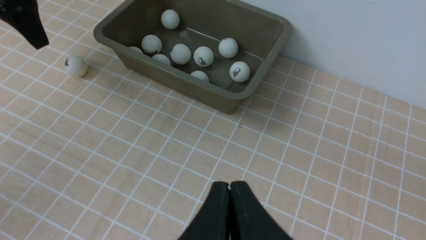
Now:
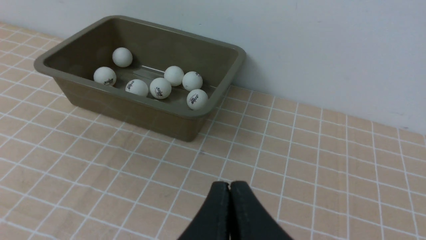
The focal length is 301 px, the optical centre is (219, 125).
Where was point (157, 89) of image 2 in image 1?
[200, 59]
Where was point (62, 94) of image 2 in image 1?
[116, 56]
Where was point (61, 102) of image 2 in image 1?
[116, 64]
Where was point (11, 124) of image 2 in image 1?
[76, 85]
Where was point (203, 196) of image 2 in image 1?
[239, 167]
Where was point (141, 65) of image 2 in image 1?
[187, 27]
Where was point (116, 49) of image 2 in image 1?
[165, 11]
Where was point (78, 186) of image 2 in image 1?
[136, 148]
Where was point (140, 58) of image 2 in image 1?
[187, 20]
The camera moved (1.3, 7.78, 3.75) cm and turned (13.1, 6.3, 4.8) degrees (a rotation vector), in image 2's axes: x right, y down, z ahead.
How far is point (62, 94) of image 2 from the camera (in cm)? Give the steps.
Match in image 1: (116, 56)
Lens distortion: small
Without the rotation = (116, 56) rotated by (-13.1, -6.3, -4.8) degrees = (77, 135)
Shift in y = 135 - 94 = 41 px
Pixels from centre = 135 - 125 = 10 px
Depth = (focal length * move down - pixels from centre * move ahead) / shift = (301 * 7.78 - 10 * 3.75) / 41 = (2341.78 - 37.5) / 41 = 2304.28 / 41 = 56.2 cm
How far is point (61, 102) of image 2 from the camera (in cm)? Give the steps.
Match in image 1: (116, 64)
Lens distortion: small
Without the rotation = (116, 64) rotated by (-13.1, -6.3, -4.8) degrees = (77, 143)
Shift in y = 143 - 102 = 41 px
Pixels from centre = 143 - 125 = 18 px
Depth = (focal length * move down - pixels from centre * move ahead) / shift = (301 * 7.78 - 18 * 3.75) / 41 = (2341.78 - 67.5) / 41 = 2274.28 / 41 = 55.5 cm
